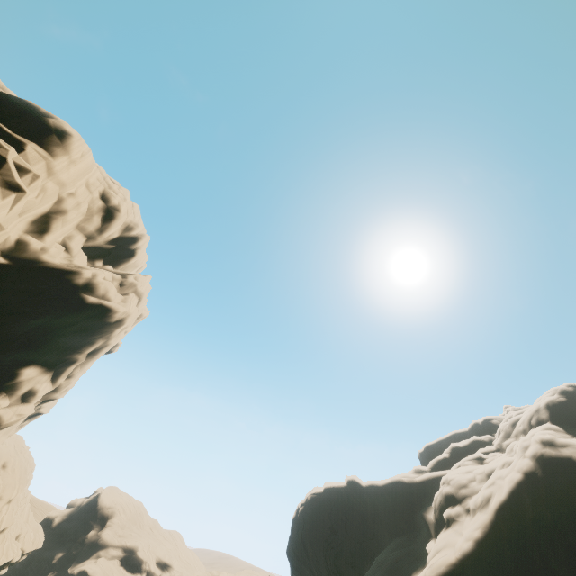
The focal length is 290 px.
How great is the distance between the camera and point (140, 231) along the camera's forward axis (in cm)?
3331

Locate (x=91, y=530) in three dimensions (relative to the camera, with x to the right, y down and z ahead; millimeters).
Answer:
(-49504, 61059, 72500)

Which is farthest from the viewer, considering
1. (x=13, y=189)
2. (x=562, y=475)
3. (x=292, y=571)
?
(x=292, y=571)

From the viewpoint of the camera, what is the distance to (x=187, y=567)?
7638cm

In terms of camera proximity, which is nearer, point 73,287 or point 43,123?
point 43,123

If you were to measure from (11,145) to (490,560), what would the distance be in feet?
146

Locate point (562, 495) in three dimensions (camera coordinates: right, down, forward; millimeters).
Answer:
(21301, 16072, 22312)

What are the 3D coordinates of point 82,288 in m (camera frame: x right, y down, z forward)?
(-18.06, 0.04, 25.30)

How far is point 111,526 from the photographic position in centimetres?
7300

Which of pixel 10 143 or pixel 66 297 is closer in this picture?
pixel 10 143

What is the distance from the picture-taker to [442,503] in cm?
3008

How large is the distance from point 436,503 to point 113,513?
86642mm

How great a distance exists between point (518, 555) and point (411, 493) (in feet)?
51.4

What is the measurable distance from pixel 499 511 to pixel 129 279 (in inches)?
1551

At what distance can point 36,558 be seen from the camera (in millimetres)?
65250

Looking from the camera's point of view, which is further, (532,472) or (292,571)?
(292,571)

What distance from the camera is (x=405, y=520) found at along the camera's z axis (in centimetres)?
3406

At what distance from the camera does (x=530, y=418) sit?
3491 cm

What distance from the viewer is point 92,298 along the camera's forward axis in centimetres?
2586

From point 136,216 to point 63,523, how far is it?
90.7 meters

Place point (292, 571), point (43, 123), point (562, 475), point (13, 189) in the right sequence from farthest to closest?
point (292, 571)
point (562, 475)
point (43, 123)
point (13, 189)

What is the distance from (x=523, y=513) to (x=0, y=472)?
5199cm

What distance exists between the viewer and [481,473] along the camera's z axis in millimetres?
30781
